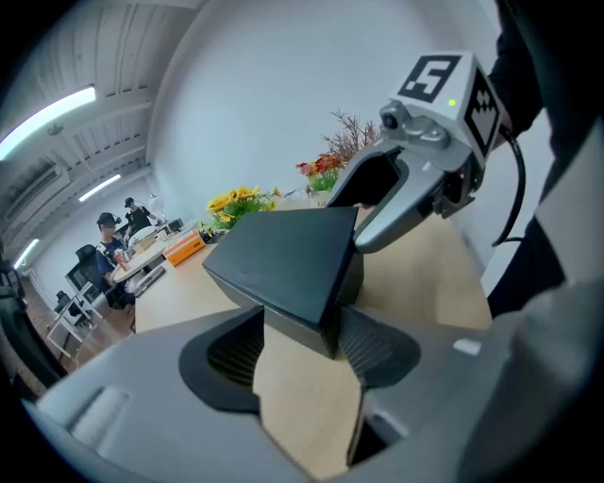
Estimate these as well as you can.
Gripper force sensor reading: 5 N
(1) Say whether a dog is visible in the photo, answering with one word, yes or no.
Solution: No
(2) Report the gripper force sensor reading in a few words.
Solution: 5 N
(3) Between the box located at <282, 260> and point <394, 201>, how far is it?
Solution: 0.100 meters
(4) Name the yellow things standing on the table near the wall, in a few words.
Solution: Yellow flowers
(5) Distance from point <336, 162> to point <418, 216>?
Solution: 0.404 meters
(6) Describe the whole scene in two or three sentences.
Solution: A gripper's jaws are around a dark box-shaped object above a light wooden table, while a second gripper with a black-and-white marker cube reaches in from the right. Flowers and an orange object sit farther back on the table. People in dark caps are in the background of a white-walled room with long ceiling lights.
